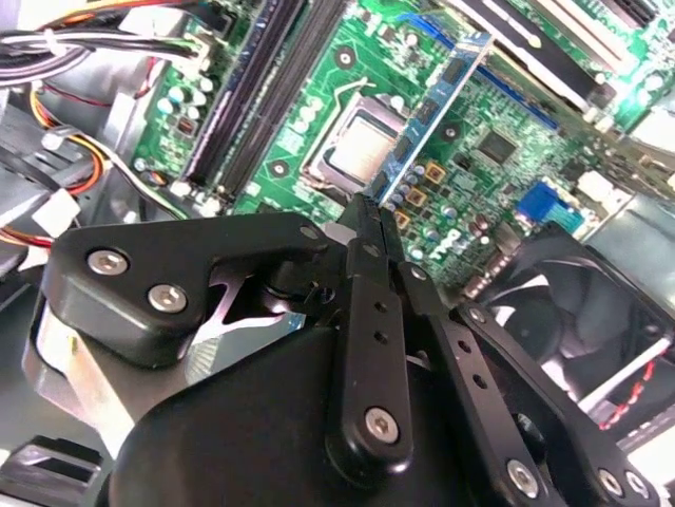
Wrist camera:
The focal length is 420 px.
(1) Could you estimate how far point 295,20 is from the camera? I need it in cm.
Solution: 21.9 cm
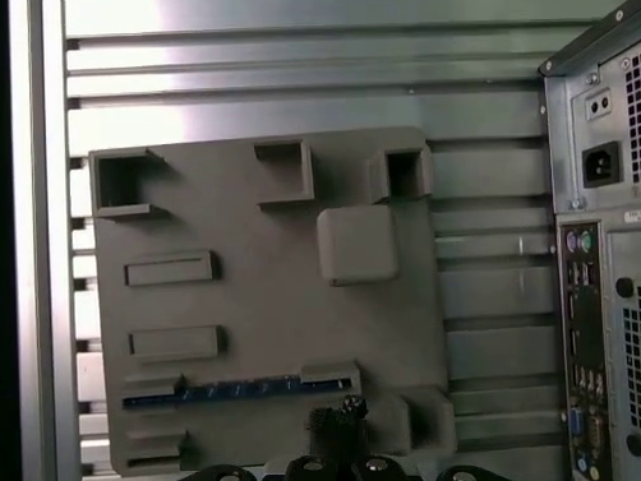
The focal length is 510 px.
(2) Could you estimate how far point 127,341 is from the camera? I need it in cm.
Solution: 30.5 cm
